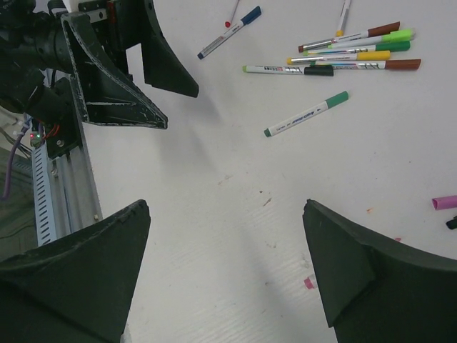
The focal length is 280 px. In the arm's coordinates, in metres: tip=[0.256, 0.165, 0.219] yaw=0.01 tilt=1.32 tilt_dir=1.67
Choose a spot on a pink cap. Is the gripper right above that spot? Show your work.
Pink cap: pixel (445, 203)
Where the gripper would land: (280, 257)
Gap right in the image ≈ 0.177 m
Gap up in the image ≈ 0.046 m
Image right, in the arm's axes = (cos(yaw), sin(yaw)) = (cos(0.01), sin(0.01)) = (1.000, 0.010)
Image up, in the arm's axes = (-sin(yaw), cos(yaw)) = (-0.010, 1.000)
Move = gap right × image right + gap up × image up = 0.177 × (1.000, 0.010) + 0.046 × (-0.010, 1.000) = (0.177, 0.048) m
Target = tip + move = (0.256, 0.165) + (0.177, 0.048) = (0.433, 0.213) m
Length of the move = √(0.177² + 0.048²) = 0.183 m
Lined up (within 0.02 m)? 0.183 ≥ 0.02, so no
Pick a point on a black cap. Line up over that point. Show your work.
Black cap: pixel (323, 71)
Where the gripper would land: (280, 257)
Gap right in the image ≈ 0.081 m
Gap up in the image ≈ 0.253 m
Image right, in the arm's axes = (cos(yaw), sin(yaw)) = (cos(0.01), sin(0.01)) = (1.000, 0.010)
Image up, in the arm's axes = (-sin(yaw), cos(yaw)) = (-0.010, 1.000)
Move = gap right × image right + gap up × image up = 0.081 × (1.000, 0.010) + 0.253 × (-0.010, 1.000) = (0.078, 0.254) m
Target = tip + move = (0.256, 0.165) + (0.078, 0.254) = (0.334, 0.419) m
Length of the move = √(0.078² + 0.254²) = 0.266 m
Lined up already (within 0.02 m)? 0.266 ≥ 0.02, so no
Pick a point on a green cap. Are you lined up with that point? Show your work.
Green cap: pixel (340, 98)
Where the gripper would land: (280, 257)
Gap right in the image ≈ 0.096 m
Gap up in the image ≈ 0.203 m
Image right, in the arm's axes = (cos(yaw), sin(yaw)) = (cos(0.01), sin(0.01)) = (1.000, 0.010)
Image up, in the arm's axes = (-sin(yaw), cos(yaw)) = (-0.010, 1.000)
Move = gap right × image right + gap up × image up = 0.096 × (1.000, 0.010) + 0.203 × (-0.010, 1.000) = (0.094, 0.204) m
Target = tip + move = (0.256, 0.165) + (0.094, 0.204) = (0.350, 0.369) m
Length of the move = √(0.094² + 0.204²) = 0.225 m
Lined up (within 0.02 m)? 0.225 ≥ 0.02, so no
